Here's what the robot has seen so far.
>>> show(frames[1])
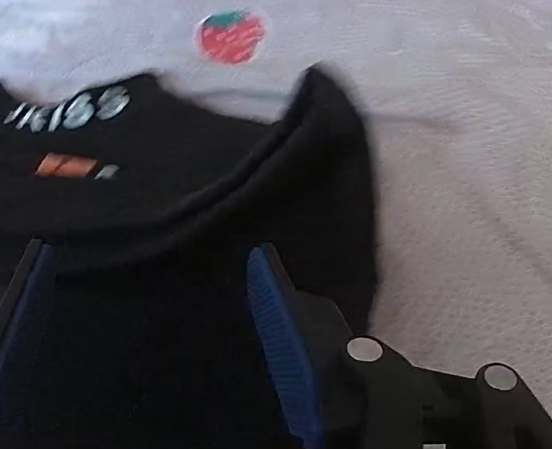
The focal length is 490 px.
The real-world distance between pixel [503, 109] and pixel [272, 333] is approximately 9in.
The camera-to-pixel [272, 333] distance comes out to 4in.
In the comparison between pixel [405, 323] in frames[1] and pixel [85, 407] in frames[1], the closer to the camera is pixel [85, 407] in frames[1].
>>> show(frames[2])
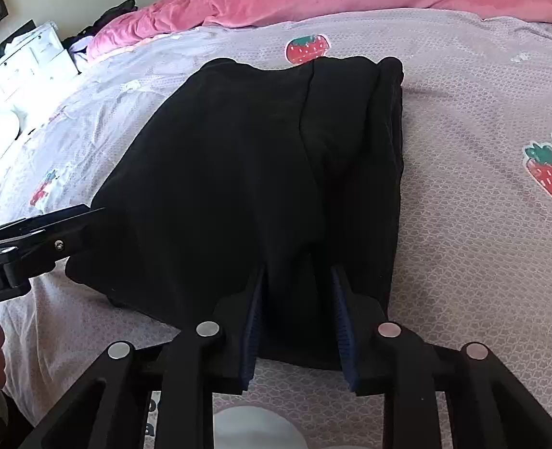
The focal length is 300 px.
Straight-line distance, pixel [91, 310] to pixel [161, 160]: 5in.
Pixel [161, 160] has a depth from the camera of 7in.
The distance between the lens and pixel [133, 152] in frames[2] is 8in.
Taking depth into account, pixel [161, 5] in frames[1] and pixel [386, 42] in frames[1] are 9in apart.
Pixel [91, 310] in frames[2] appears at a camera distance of 7in.
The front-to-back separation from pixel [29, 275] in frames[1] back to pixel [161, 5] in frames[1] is 13in.
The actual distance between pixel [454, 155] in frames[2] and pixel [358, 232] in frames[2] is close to 5in.
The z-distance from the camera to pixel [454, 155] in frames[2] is 7in.
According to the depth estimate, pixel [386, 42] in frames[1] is 13in from the camera.
